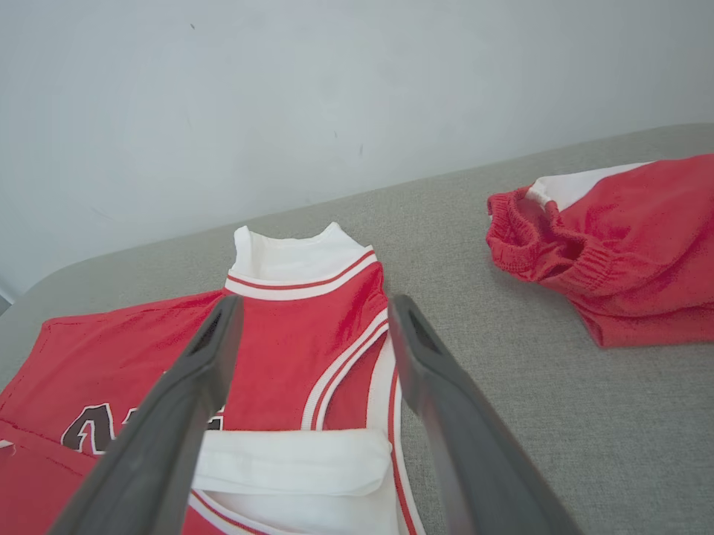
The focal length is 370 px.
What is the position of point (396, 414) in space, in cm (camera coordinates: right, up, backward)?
(2.3, -9.0, -22.6)

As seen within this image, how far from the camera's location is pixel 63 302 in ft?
1.528

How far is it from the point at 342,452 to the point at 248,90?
1.720ft

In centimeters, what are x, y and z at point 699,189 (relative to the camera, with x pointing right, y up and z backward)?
(20.8, 4.7, -23.1)

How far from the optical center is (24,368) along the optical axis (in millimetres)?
367

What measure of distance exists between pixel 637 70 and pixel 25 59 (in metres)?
0.906

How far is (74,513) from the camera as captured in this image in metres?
0.049

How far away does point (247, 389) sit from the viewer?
26.2 cm

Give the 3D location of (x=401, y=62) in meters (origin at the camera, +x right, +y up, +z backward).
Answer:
(0.061, 0.282, -0.504)

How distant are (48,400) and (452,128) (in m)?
0.598

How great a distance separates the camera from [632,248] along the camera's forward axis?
223 millimetres

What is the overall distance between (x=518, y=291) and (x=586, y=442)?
0.105m

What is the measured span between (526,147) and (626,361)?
43.5cm

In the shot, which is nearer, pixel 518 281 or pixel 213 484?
pixel 213 484

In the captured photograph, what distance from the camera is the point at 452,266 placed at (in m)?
0.306

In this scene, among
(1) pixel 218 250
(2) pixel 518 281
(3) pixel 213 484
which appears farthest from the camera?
(1) pixel 218 250

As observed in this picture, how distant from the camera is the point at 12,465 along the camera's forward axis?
26.8 centimetres

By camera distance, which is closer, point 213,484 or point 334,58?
point 213,484

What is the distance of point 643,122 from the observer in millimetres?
536

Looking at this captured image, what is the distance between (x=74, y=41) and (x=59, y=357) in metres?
0.480

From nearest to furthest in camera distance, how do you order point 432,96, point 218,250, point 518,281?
1. point 518,281
2. point 218,250
3. point 432,96

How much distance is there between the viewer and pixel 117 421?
27.2cm

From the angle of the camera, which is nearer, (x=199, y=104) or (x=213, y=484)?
(x=213, y=484)
